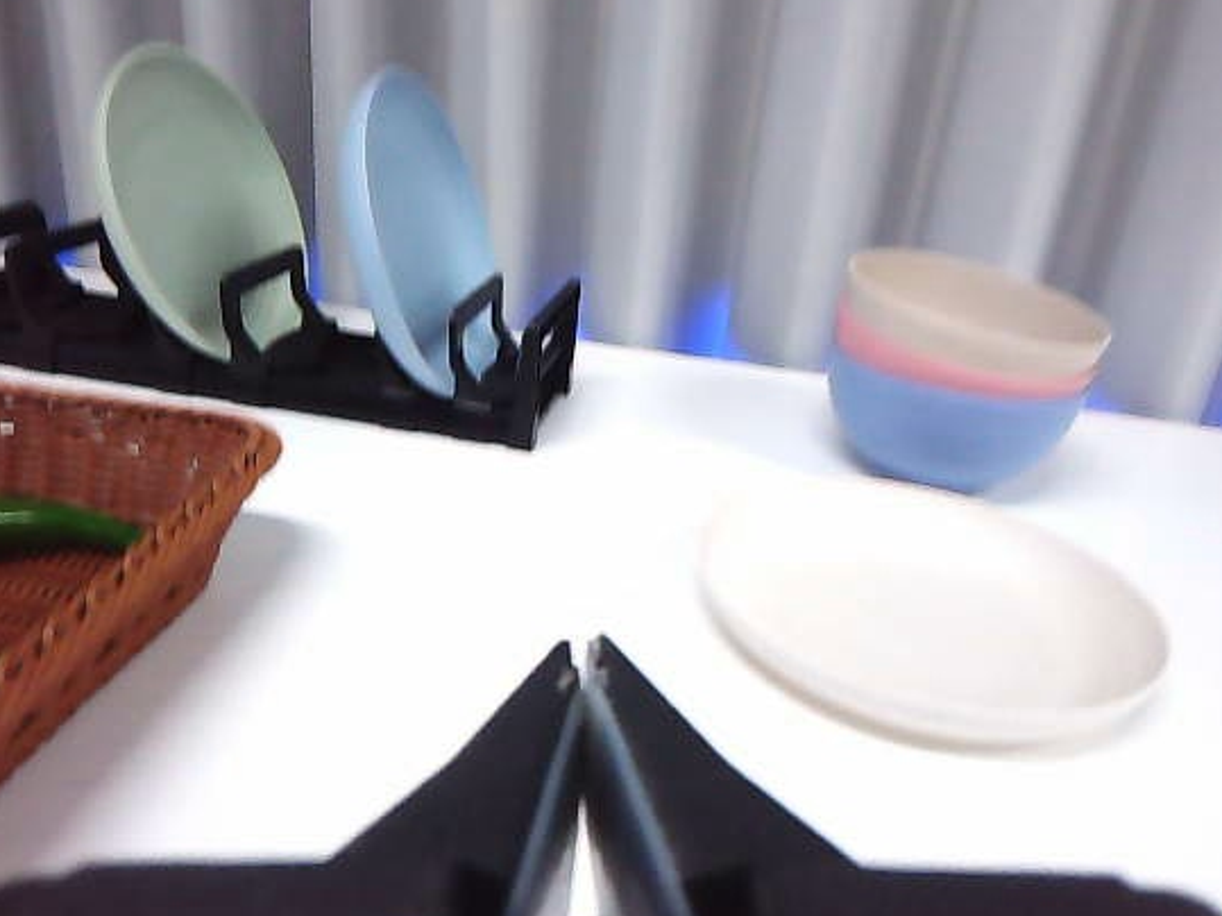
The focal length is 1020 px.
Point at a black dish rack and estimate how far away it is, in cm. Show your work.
Position in the image: (26, 314)
Opposite edges: (238, 399), (258, 259)
Span in pixels = sqrt((258 - 238)^2 + (399 - 259)^2) = 141 px
Real span: about 8.8 cm
Depth = focal length * real span / span in pixels = 1020 * 8.8 / 141 = 63.7 cm
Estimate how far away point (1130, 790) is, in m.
0.384
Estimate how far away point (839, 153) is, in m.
0.728
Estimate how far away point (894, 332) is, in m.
0.554
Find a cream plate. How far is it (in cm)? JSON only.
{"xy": [917, 608], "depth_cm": 47.9}
